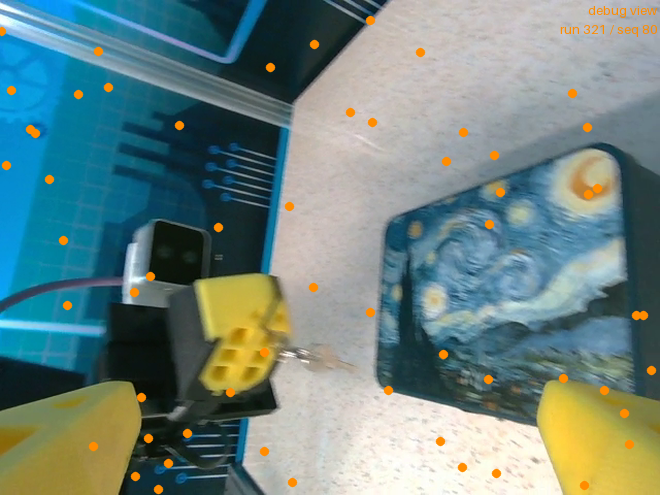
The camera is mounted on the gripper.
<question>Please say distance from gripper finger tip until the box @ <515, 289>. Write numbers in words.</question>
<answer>One hundred forty-six millimetres.</answer>
